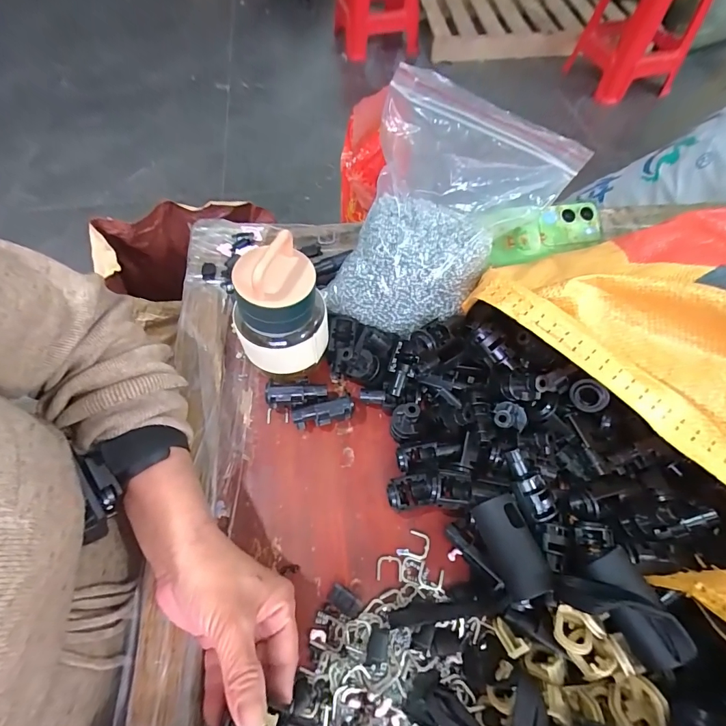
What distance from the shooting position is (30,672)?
17.3 centimetres

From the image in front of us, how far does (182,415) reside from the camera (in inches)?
11.47

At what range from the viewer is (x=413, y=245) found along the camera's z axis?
1.045ft

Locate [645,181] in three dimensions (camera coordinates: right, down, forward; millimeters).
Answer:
(592, -380, 810)

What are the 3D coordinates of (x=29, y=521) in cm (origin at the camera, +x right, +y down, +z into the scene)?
(-15.1, 7.2, 17.5)

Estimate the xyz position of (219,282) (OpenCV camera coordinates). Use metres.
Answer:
(-0.148, -0.083, 0.399)

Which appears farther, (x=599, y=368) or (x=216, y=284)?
(x=216, y=284)

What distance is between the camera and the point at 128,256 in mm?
739

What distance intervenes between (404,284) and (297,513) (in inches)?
8.20

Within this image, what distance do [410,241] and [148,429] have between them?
24.3 cm

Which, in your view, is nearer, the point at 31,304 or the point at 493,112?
the point at 31,304

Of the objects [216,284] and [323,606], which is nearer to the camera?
[323,606]

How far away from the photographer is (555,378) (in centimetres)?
31.9

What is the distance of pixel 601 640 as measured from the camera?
0.797 ft

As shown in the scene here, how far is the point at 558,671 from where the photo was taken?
0.243 meters

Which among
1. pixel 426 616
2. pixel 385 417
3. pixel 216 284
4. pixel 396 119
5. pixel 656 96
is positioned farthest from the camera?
pixel 656 96

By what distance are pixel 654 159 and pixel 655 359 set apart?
31.53 inches

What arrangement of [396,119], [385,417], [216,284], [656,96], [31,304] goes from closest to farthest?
[31,304] < [396,119] < [385,417] < [216,284] < [656,96]

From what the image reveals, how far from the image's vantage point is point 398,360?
35.2cm

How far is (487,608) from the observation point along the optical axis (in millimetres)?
268

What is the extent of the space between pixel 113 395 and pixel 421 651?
27.6 cm

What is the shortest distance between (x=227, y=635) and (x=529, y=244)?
40.9 cm

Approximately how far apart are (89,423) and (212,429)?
93 millimetres
